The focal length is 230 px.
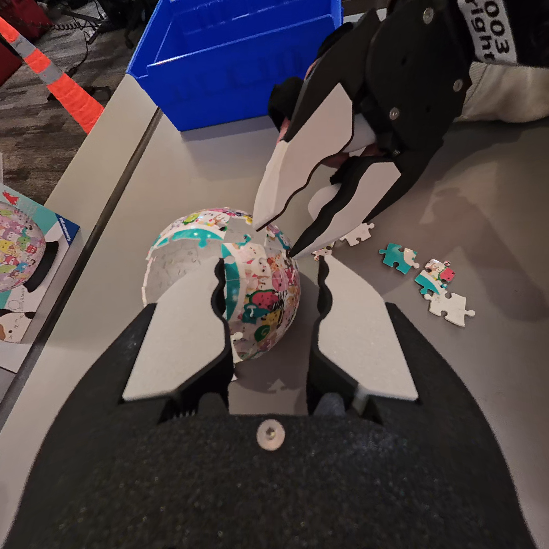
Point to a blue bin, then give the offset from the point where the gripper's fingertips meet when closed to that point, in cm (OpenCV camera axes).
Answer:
[237,59], offset (-4.6, -26.6, 15.2)

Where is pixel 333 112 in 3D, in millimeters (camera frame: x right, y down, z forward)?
(33, -91, 130)

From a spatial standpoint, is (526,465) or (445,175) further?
(445,175)

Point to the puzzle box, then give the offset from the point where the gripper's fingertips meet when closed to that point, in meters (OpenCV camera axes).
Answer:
[23, 267], offset (-0.349, 0.000, 0.178)

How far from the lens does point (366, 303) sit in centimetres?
9.0

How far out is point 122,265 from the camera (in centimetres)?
33.1

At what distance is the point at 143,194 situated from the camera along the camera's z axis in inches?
14.81

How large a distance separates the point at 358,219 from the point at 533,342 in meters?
0.183

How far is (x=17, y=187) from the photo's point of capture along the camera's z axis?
177.2 centimetres

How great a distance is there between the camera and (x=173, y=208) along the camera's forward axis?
0.349 metres

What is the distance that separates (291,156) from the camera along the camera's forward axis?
13.4 centimetres

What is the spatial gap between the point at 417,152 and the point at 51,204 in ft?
1.903

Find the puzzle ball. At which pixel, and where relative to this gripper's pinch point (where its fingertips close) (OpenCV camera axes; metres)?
(261, 285), offset (-0.007, 0.016, 0.000)

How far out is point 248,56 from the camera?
0.291 metres

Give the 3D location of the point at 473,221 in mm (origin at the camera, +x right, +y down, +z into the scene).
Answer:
(205, -55, 236)

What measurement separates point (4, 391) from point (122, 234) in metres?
0.251

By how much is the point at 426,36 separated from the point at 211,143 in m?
0.331

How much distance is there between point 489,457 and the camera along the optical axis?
1.93 inches

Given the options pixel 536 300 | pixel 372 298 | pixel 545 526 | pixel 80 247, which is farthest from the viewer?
pixel 80 247

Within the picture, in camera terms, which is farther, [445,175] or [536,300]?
[445,175]
